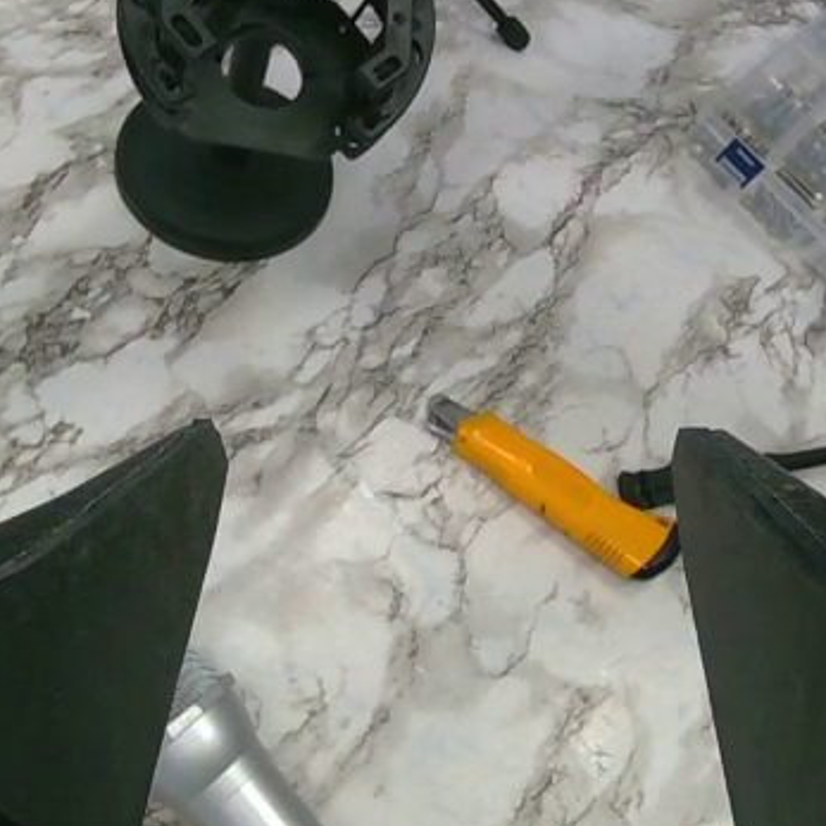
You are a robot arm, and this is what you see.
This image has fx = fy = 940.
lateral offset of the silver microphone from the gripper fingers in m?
left 0.092

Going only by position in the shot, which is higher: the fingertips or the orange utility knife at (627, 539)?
the fingertips

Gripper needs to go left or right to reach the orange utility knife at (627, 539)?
right

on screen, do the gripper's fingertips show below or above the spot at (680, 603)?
above

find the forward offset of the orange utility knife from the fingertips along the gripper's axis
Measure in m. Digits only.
0.134

